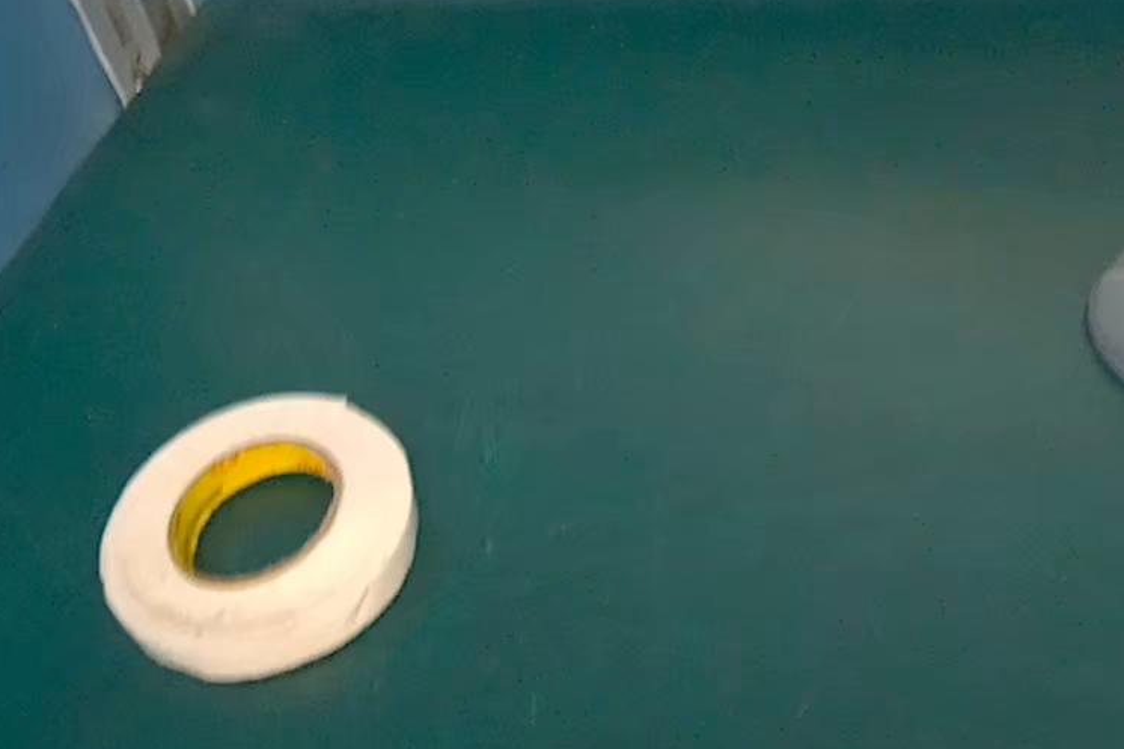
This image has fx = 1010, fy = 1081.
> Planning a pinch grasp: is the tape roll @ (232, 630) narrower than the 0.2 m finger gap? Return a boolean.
True
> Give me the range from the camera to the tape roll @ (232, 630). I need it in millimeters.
225 mm
